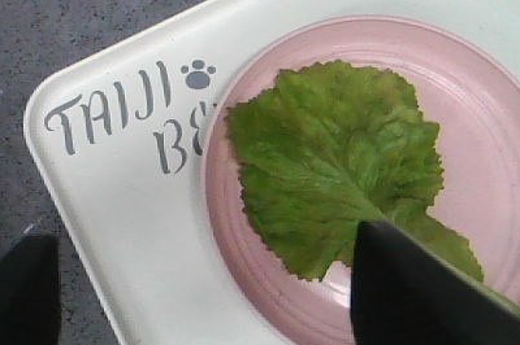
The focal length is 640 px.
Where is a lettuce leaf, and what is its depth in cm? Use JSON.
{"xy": [334, 143], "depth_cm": 36.3}
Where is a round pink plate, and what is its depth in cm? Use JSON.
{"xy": [505, 197], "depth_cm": 37.1}
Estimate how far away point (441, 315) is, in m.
0.084
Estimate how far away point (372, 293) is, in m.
0.108
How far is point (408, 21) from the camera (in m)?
0.387
